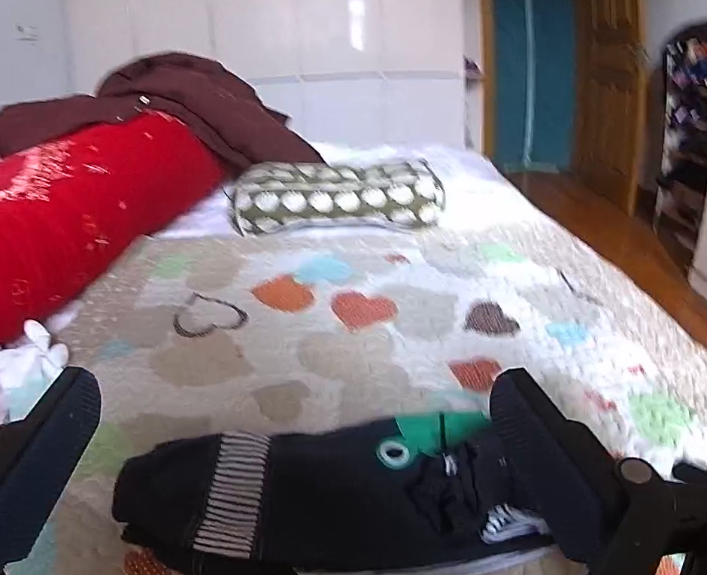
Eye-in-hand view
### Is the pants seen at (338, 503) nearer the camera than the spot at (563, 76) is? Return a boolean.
True

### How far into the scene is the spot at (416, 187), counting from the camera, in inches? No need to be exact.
33

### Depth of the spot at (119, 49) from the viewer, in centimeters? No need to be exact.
193

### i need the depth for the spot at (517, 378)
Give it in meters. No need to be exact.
0.10

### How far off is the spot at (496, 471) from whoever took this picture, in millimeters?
321

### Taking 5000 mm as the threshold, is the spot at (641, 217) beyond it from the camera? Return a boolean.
False

